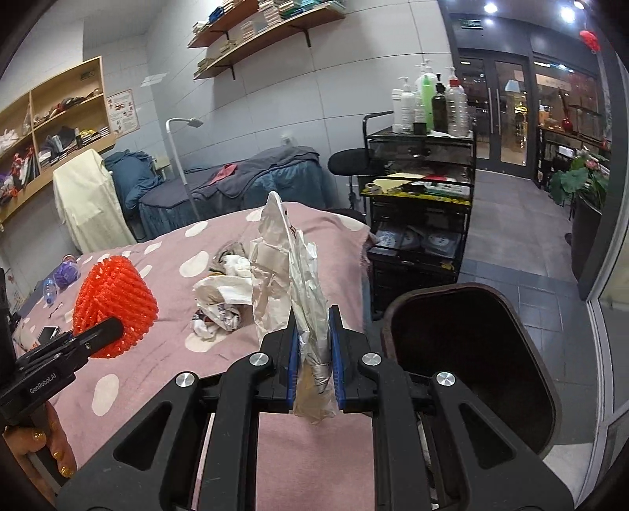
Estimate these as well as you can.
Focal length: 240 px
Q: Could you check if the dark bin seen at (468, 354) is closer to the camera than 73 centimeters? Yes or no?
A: yes
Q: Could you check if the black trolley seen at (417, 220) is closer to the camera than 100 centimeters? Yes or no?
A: yes
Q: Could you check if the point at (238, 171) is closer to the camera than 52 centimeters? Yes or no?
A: no
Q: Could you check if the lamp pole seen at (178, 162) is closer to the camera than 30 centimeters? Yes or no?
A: no
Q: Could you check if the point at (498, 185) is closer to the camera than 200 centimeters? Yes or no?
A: no
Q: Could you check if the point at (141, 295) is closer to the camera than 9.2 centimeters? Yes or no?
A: no
